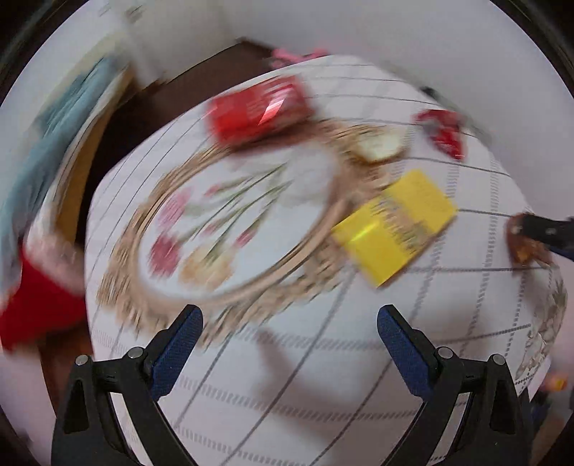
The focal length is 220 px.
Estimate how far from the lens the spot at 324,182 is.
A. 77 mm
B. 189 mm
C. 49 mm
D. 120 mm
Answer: B
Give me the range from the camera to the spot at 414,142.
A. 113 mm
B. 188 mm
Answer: B
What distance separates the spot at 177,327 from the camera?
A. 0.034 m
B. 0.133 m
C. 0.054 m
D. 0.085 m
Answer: D
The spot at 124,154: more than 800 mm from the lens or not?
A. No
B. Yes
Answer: B
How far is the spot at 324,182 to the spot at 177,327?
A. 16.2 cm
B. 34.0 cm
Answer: A
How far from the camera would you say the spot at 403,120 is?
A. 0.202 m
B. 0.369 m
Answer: A
